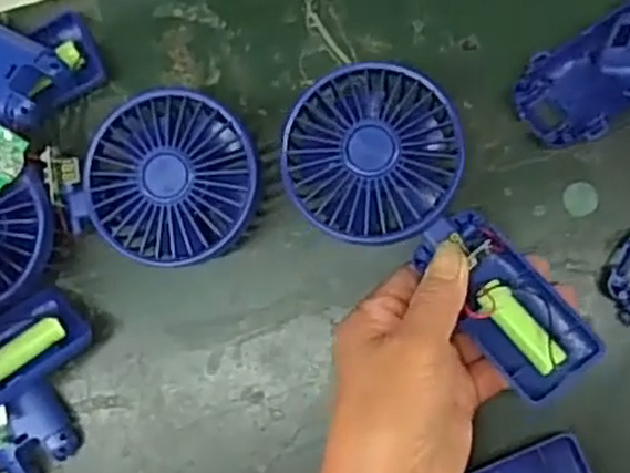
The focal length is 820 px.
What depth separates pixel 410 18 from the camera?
1.414 feet

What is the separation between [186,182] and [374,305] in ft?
0.361

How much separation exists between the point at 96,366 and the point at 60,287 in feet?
0.156

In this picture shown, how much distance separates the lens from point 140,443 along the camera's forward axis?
17.48 inches

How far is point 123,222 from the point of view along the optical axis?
408 mm

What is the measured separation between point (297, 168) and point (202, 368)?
0.394 ft

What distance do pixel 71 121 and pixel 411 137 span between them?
19.0 cm

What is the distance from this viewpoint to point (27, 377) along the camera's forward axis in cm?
42.2

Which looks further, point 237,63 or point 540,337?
point 237,63

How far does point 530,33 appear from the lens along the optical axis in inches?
16.68

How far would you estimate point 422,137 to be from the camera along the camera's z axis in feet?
1.336

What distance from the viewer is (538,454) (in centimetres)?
40.5

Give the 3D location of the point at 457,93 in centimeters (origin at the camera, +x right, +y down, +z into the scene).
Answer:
(7.5, -7.5, 42.8)

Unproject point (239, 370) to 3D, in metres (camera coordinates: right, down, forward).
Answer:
(-0.040, 0.071, 0.437)

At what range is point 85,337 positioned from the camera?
0.433 metres

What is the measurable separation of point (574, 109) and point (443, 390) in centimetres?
16.1

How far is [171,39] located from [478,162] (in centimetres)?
18.0

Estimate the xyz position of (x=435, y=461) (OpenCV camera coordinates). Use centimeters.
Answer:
(5.2, 9.7, 35.5)

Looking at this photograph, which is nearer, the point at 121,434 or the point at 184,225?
the point at 184,225

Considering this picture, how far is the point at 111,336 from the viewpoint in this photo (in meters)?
0.448

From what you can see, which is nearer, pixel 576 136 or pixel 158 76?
pixel 576 136
